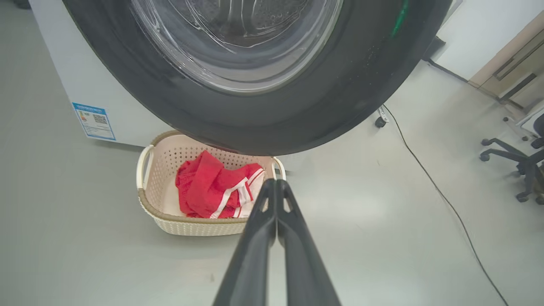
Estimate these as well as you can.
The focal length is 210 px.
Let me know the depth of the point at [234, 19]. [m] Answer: 0.362 m
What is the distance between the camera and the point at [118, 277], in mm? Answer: 382 mm
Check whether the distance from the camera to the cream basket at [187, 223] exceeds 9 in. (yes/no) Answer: Yes
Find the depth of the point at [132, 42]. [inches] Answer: 12.6 in
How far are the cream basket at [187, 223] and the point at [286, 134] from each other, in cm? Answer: 25.0 cm
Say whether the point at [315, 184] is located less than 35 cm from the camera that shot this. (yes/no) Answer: No
